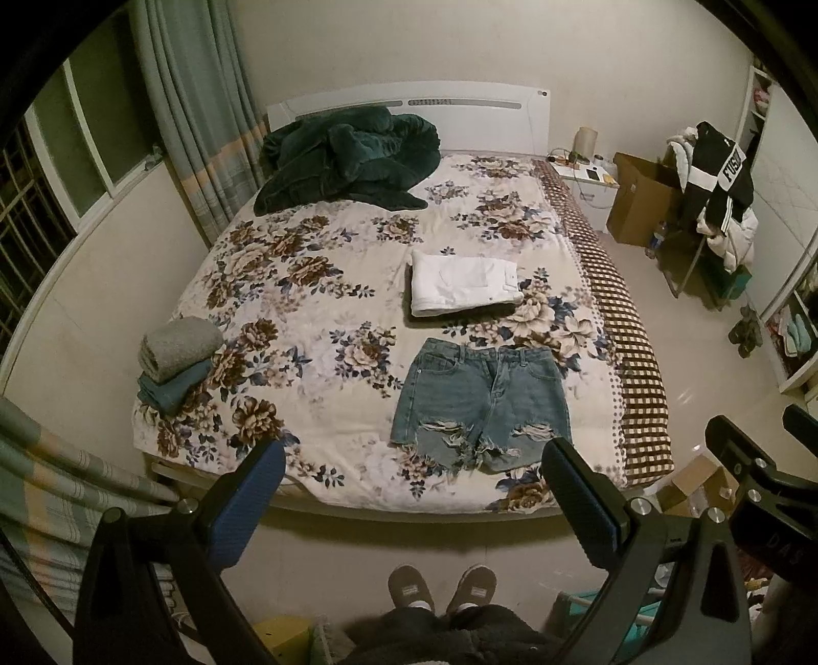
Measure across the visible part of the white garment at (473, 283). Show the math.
Actual size ≈ 30.2 cm
Edges: (411, 282), (517, 284)
Apparent size = sqrt((517 - 411)^2 + (284 - 282)^2) = 106 px
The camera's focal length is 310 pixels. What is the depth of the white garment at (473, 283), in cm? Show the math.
Depth = focal length * actual size / apparent size = 310 * 30.2 / 106 = 88.3 cm
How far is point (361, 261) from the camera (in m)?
1.03
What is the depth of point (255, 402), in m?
0.76
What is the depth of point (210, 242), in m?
1.38
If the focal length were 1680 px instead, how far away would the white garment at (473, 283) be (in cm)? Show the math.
Depth = focal length * actual size / apparent size = 1680 * 30.2 / 106 = 478.6 cm
